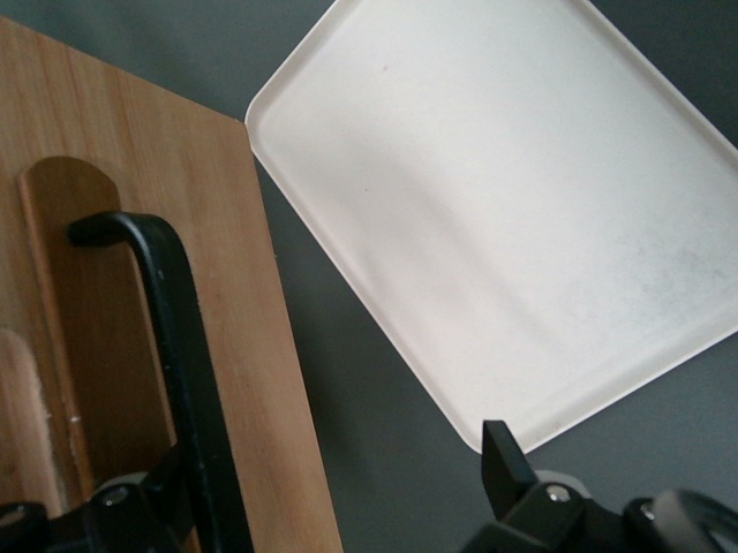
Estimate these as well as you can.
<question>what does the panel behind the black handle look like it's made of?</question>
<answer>wood</answer>
<question>Let me know the depth of the surface at (241,322). (in centimetres) Digits only.</question>
<answer>19.8</answer>
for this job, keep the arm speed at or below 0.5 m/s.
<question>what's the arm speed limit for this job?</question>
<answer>the arm speed limit is 0.5 m/s.</answer>
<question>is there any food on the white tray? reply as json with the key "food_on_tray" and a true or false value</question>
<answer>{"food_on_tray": false}</answer>
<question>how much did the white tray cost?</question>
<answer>can't tell from the photo</answer>
<question>Find the distance between the handle bar at (186,334) and the camera. (in centimetres) Digits only.</question>
<answer>11.6</answer>
